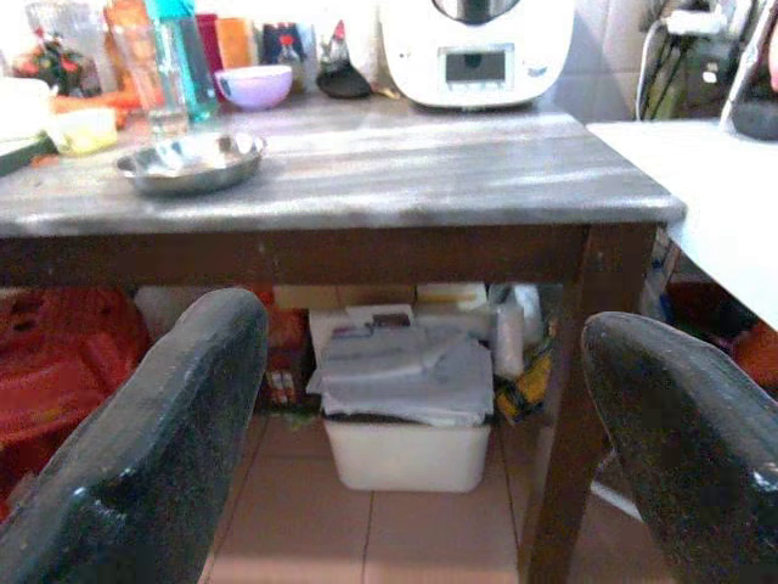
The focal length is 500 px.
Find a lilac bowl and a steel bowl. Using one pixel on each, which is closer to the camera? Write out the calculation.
Lilac bowl: at (252, 88), depth ≈ 86.1 cm
Steel bowl: at (190, 157), depth ≈ 57.8 cm
Compare the depths: 57.8 < 86.1
Answer: steel bowl
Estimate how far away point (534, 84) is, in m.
0.744
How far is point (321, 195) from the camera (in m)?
0.476
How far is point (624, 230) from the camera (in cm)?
46.4
